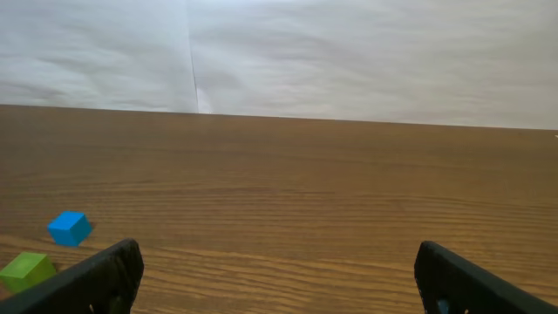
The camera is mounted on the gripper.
Input: For alignment with the small blue cube @ (x=68, y=227), what lateral step should the arm take?
Output: Left: 23.0 centimetres
Input: Looking at the gripper, is the green cube @ (x=30, y=269) off to its left or its right?
Output: Left
Input: Compute the up-down displacement of the green cube @ (x=30, y=269) from the gripper's pointing axis in the gripper's frame.
Output: Down: 13.8 centimetres
Input: how far in front of the tool tip is the green cube @ (x=30, y=269), along the approach
Output: 10.3 centimetres
Input: What's the approach-axis offset to the small blue cube @ (x=68, y=227) from the fingertips?
Output: 15.9 centimetres
